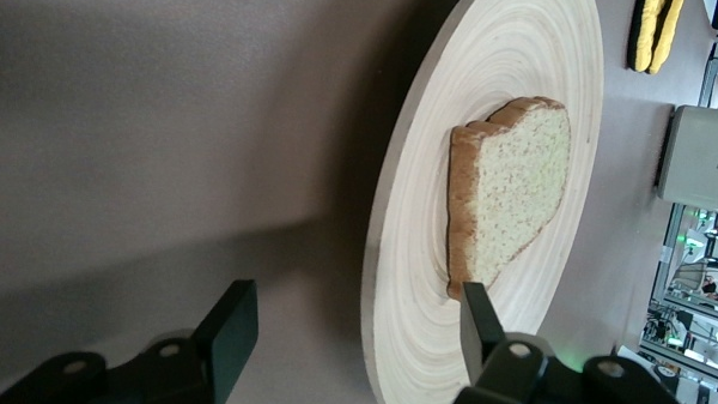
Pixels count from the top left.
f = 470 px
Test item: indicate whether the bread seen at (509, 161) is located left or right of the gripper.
Right.
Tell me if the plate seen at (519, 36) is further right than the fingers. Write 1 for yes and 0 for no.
1
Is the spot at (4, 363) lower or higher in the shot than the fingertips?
Lower.
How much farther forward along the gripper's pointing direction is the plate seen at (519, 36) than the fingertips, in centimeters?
13.8 centimeters.
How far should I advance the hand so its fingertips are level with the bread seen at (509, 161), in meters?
0.136 meters.
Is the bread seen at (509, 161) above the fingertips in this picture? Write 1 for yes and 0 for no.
1.
